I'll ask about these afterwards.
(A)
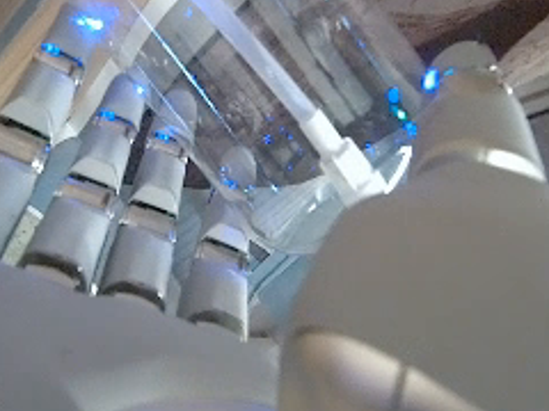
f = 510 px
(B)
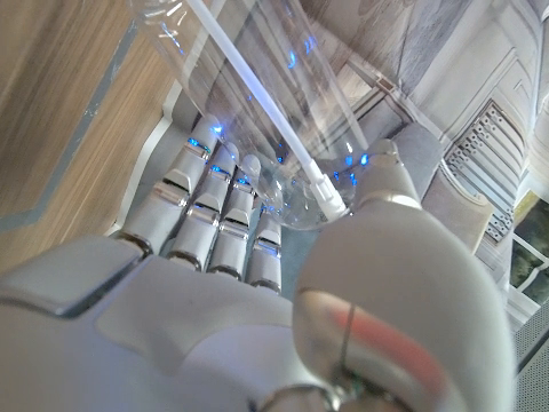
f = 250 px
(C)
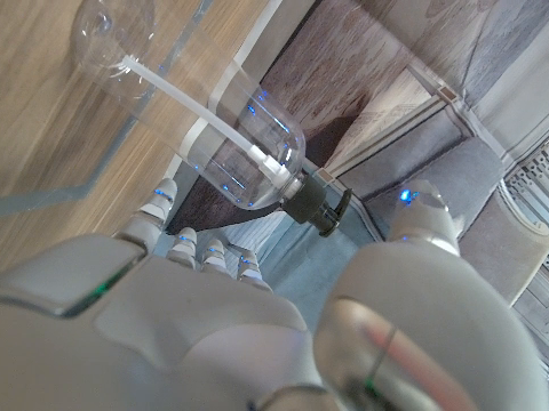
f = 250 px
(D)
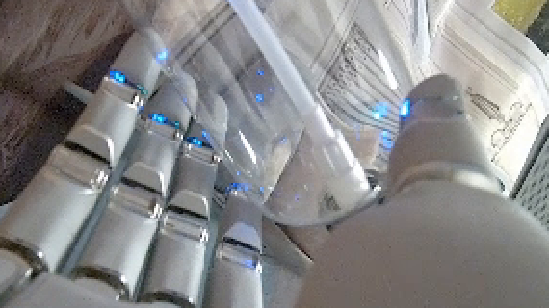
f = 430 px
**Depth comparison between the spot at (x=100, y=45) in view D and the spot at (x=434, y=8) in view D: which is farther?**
spot at (x=434, y=8) in view D

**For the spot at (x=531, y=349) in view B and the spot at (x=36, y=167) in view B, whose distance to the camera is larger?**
spot at (x=531, y=349) in view B

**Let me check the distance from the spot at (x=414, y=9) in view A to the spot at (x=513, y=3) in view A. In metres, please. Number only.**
0.056

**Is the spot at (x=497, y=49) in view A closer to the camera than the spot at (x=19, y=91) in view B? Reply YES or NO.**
NO.

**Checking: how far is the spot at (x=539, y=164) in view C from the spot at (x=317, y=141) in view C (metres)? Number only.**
0.307

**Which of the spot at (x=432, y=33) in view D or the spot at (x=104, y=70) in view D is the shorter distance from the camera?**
spot at (x=104, y=70) in view D

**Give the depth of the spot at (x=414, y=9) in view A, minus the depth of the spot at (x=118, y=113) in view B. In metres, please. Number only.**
0.053

